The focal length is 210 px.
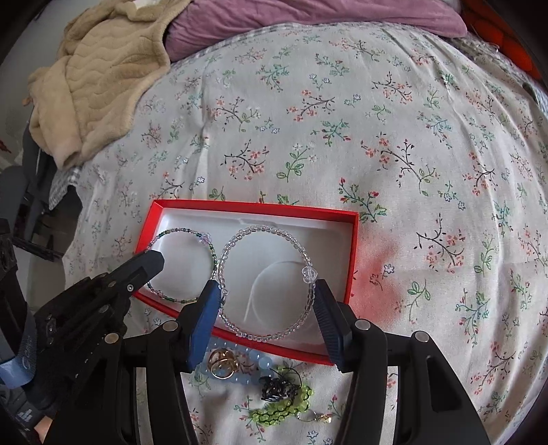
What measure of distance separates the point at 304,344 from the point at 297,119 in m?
0.228

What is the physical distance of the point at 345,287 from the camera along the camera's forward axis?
0.397ft

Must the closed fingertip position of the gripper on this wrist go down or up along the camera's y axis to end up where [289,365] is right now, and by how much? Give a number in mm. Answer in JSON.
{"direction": "down", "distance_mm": 76}

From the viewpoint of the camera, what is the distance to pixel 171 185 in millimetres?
249

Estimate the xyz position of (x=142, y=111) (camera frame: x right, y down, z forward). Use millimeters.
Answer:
(-259, -248, 324)

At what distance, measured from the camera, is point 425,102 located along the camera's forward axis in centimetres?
16.6

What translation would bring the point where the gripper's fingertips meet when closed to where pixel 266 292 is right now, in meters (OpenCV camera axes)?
(-0.002, 0.007, 0.016)

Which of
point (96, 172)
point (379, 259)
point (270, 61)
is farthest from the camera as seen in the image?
point (96, 172)

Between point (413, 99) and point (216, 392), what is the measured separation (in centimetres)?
39.2

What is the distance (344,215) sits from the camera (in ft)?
0.410

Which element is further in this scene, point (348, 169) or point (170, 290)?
point (348, 169)

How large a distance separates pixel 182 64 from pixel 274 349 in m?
0.552

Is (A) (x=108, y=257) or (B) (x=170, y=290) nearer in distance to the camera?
(B) (x=170, y=290)

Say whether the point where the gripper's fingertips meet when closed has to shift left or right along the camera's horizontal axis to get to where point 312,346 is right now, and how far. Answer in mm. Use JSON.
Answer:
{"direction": "right", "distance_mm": 26}

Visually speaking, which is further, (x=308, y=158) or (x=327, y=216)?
(x=308, y=158)

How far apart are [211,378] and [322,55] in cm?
41.3

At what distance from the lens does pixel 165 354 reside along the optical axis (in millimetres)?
54

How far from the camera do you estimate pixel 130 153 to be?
0.333 m

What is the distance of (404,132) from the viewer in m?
0.170

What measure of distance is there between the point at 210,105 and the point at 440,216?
31.2 centimetres

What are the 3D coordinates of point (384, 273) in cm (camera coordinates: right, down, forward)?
(9.4, 3.4, 14.9)

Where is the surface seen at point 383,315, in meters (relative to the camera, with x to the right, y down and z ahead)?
(0.089, 0.065, 0.136)

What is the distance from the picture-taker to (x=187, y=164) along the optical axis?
25.1 cm

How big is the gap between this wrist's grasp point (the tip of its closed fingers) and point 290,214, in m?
0.052

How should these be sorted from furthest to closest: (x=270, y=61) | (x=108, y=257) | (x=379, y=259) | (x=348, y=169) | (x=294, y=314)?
(x=108, y=257) → (x=270, y=61) → (x=348, y=169) → (x=379, y=259) → (x=294, y=314)

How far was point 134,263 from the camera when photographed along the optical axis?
126mm

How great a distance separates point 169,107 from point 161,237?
253mm
